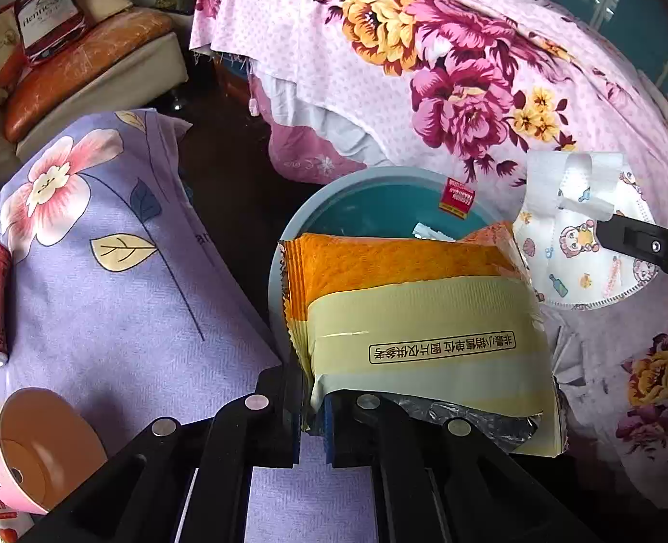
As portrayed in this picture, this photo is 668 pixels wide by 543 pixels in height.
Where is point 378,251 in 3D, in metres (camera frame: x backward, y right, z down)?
(-0.108, 0.016, -0.007)

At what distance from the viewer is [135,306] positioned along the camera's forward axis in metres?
0.139

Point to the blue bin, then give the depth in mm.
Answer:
(311,208), 234 mm

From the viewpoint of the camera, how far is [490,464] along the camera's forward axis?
54mm

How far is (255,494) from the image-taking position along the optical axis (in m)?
0.111

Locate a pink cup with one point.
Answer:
(27, 458)

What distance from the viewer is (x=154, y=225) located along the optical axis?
6.47 inches

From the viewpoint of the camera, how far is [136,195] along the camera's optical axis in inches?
6.77

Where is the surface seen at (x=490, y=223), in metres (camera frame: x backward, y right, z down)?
(-0.255, 0.152, -0.046)

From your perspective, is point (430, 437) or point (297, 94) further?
point (297, 94)

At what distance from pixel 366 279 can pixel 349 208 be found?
0.596 feet

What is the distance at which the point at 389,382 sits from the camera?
0.090 metres

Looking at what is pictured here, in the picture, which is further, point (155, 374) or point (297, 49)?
point (297, 49)

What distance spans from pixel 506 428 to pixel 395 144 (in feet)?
1.050

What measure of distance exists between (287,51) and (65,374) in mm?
434

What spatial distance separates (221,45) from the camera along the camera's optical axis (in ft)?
1.211

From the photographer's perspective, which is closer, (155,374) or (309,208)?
(155,374)

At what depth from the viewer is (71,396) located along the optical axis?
114 millimetres

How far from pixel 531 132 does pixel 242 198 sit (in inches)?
28.73
